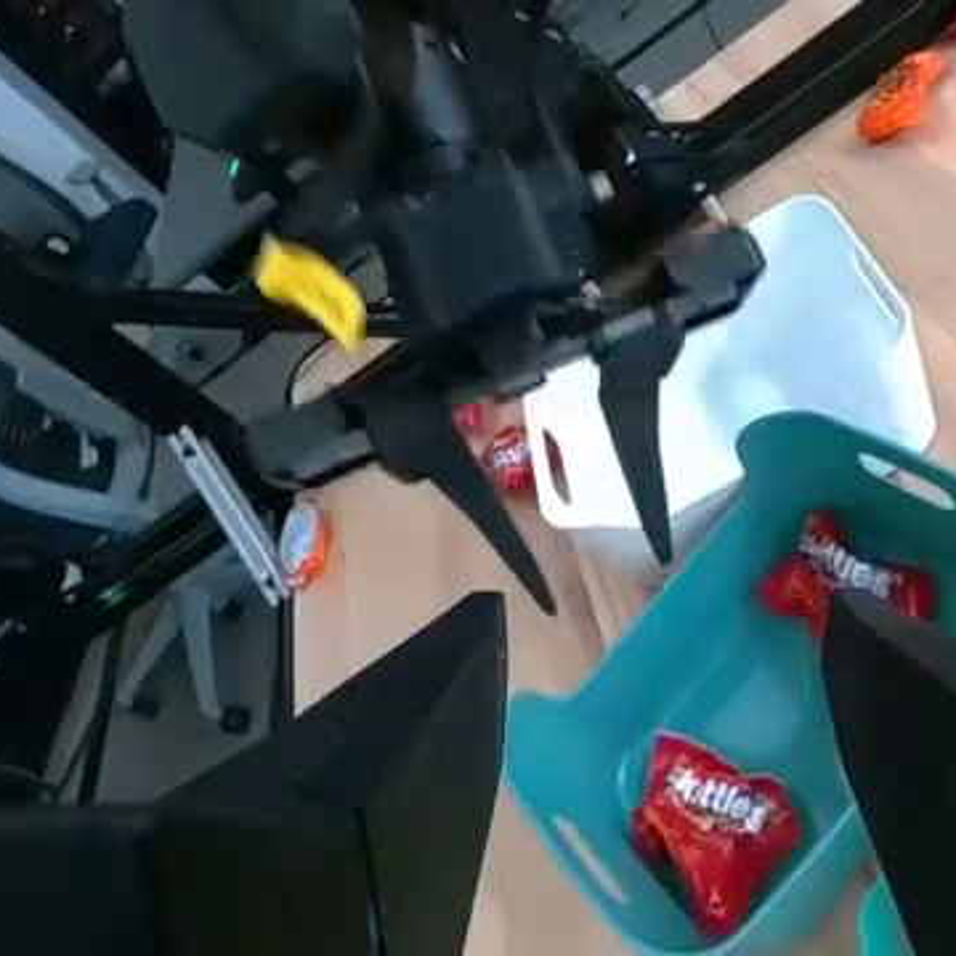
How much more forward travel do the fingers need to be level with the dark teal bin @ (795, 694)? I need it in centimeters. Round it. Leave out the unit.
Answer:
24
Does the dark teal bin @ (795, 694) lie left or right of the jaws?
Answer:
right
